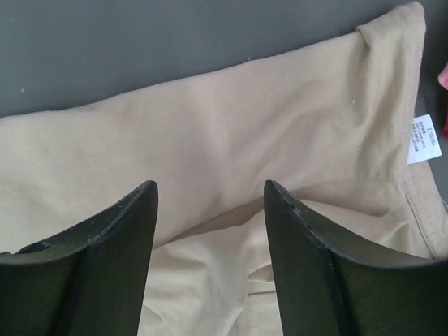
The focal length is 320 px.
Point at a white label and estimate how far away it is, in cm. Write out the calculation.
Pixel: (424, 147)
Edges: (414, 119), (425, 160)
Size in the image = √((425 - 414)² + (160 - 119)²) = 42 px
Physical size ≈ 3.0 cm
Depth = focal length × physical size / size in the image = 320 × 3.0 / 42 = 22.9 cm
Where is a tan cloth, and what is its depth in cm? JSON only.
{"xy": [312, 118], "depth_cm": 22.3}
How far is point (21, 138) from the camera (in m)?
0.221
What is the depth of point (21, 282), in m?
0.046
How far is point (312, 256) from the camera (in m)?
0.078
